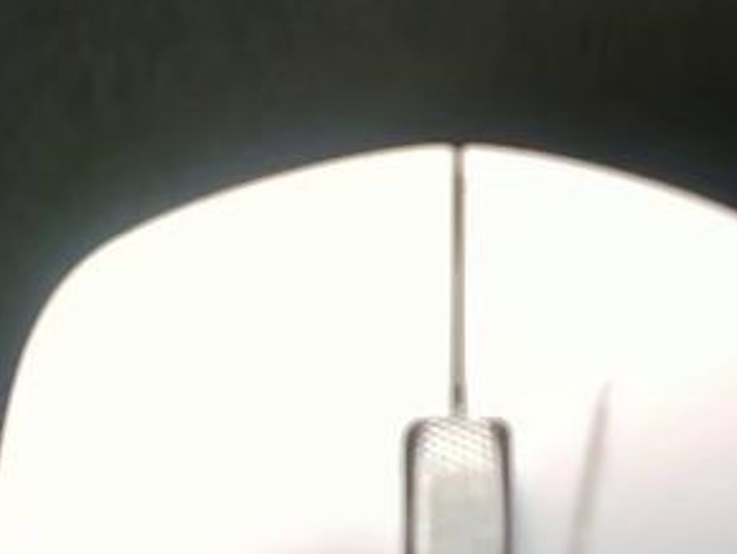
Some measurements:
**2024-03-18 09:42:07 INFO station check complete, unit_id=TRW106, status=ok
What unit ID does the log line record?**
TRW106

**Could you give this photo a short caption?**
Close-up of a white computer mouse

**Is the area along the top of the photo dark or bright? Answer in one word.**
Dark

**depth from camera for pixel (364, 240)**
It's 94 mm away.

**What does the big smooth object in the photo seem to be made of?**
It seems to be made of plastic.

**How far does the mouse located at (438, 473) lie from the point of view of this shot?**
That's 91 mm.

